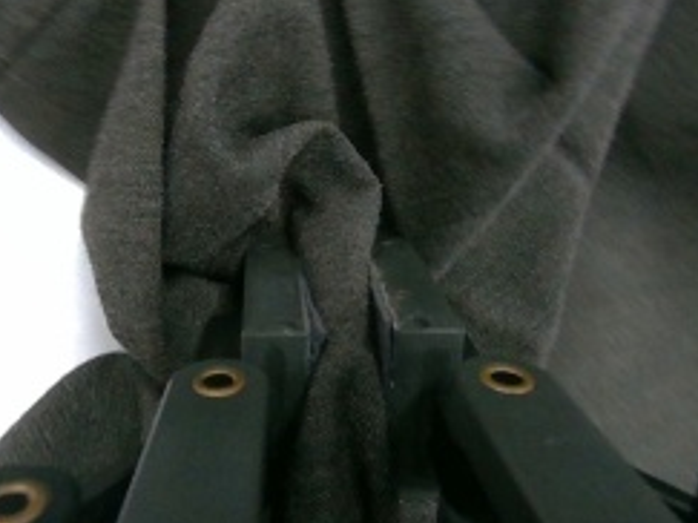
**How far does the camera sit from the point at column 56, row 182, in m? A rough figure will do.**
0.10 metres

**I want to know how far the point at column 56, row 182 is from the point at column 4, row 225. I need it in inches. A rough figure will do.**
1 inch

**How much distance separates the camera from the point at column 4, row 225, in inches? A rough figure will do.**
4 inches

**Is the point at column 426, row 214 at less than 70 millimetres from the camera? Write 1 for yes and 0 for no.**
0

